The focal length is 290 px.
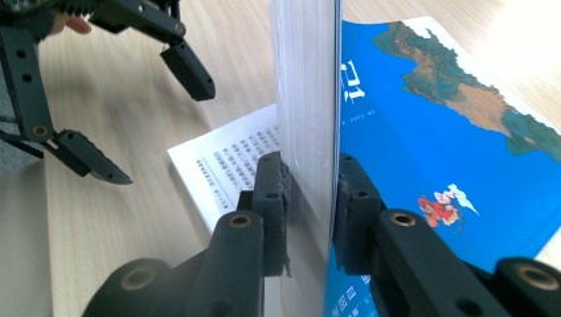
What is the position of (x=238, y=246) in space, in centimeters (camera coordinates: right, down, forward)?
(-0.9, 1.9, 6.1)

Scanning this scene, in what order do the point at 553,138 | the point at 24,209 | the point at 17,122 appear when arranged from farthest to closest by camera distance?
the point at 553,138, the point at 24,209, the point at 17,122

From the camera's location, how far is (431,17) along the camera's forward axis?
0.319m

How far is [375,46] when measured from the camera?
0.932 feet

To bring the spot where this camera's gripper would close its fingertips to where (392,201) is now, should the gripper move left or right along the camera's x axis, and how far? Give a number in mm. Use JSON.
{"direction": "right", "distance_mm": 71}

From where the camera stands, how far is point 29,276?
21.4 centimetres

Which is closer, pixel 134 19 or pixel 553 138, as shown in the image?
pixel 134 19

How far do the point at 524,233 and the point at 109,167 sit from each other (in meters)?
0.273

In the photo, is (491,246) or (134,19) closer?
(134,19)

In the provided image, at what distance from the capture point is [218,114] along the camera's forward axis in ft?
0.751

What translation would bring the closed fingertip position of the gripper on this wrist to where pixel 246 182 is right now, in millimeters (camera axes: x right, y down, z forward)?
(-32, 10, 85)

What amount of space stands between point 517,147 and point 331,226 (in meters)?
0.237

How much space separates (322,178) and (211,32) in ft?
0.784

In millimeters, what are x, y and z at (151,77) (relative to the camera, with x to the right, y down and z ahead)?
(-107, -68, 240)

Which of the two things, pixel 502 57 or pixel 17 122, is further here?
pixel 502 57

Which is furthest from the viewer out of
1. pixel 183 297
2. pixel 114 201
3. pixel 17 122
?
pixel 114 201

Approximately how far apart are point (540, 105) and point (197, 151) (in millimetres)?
311

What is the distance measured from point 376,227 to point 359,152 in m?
0.154

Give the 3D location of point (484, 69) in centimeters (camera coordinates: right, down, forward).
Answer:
(20.4, -8.9, 28.4)

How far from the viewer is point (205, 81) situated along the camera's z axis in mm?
196

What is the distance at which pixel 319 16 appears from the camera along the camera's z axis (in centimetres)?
7.2

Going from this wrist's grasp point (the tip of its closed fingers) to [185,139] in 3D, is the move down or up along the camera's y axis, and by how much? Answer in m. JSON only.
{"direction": "up", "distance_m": 0.021}

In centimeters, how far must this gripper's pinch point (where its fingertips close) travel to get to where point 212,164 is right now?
10.5

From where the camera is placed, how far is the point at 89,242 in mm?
172

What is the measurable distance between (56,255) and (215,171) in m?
0.103

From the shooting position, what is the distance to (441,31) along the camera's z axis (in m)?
0.308

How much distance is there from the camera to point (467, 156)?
230 mm
